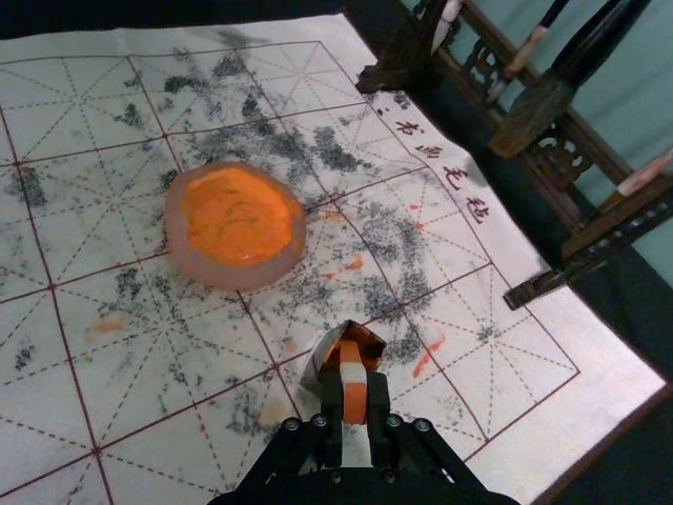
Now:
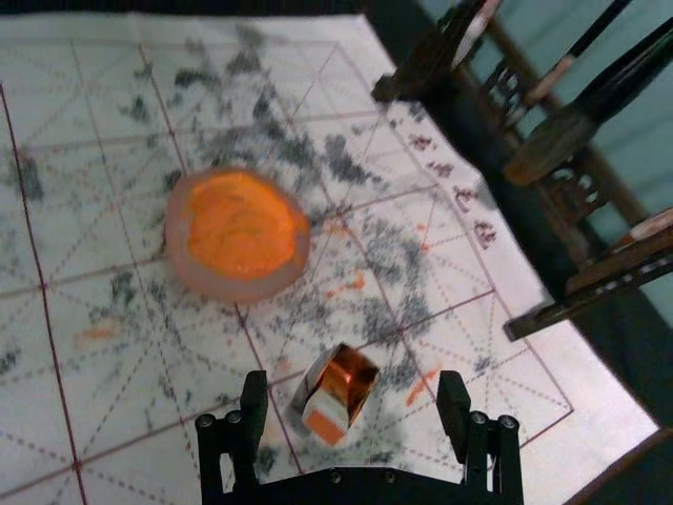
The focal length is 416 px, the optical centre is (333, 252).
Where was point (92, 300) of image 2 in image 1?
[99, 296]
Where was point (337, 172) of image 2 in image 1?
[328, 161]
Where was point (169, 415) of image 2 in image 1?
[182, 399]
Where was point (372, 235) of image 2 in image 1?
[367, 217]
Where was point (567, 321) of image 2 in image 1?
[566, 287]
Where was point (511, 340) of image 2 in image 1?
[512, 308]
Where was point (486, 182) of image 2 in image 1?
[475, 160]
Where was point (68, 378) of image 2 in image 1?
[82, 370]
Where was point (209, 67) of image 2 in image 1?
[197, 73]
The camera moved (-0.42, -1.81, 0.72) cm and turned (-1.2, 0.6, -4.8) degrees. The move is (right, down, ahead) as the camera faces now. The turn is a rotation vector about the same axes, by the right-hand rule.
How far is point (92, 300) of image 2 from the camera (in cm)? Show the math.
Same point in image 1: (99, 296)
Lens distortion: small
With the camera's turn undone = (99, 296) rotated by (1.2, -0.6, 4.8) degrees = (91, 267)
Disparity in y = 267 - 300 = -33 px
Pixels from centre = 267 - 252 = 15 px
Depth = (focal length * move down - pixels from centre * move ahead) / disparity = (416 * (-1.81) - 15 * 0.72) / (-33) = (-752.96 - 10.8) / (-33) = -763.76 / (-33) = 23.1 cm
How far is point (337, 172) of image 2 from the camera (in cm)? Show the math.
Same point in image 1: (328, 161)
Lens distortion: small
With the camera's turn undone = (328, 161) rotated by (1.2, -0.6, 4.8) degrees = (332, 152)
Disparity in y = 152 - 172 = -20 px
Pixels from centre = 152 - 252 = -100 px
Depth = (focal length * move down - pixels from centre * move ahead) / disparity = (416 * (-1.81) - (-100) * 0.72) / (-20) = (-752.96 - (-72)) / (-20) = -680.96 / (-20) = 34.0 cm
